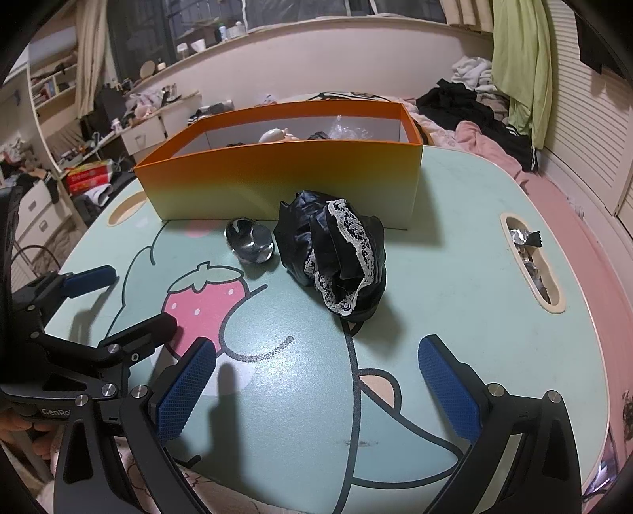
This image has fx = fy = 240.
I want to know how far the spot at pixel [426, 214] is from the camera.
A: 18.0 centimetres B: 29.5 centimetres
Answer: A: 18.0 centimetres
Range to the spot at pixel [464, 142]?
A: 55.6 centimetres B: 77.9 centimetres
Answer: A: 55.6 centimetres
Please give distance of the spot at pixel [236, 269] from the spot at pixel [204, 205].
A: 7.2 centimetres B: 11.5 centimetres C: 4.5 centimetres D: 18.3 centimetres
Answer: A: 7.2 centimetres
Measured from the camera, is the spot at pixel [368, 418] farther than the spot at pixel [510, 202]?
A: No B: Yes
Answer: A: No
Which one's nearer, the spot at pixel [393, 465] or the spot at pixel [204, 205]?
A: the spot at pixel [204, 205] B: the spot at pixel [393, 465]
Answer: B: the spot at pixel [393, 465]
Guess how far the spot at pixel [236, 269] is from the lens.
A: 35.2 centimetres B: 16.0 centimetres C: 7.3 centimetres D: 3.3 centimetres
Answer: B: 16.0 centimetres
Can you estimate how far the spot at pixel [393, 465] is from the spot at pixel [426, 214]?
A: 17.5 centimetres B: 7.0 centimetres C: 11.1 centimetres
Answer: A: 17.5 centimetres
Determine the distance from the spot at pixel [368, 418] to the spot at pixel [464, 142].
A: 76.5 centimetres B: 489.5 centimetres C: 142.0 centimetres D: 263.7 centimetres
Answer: A: 76.5 centimetres
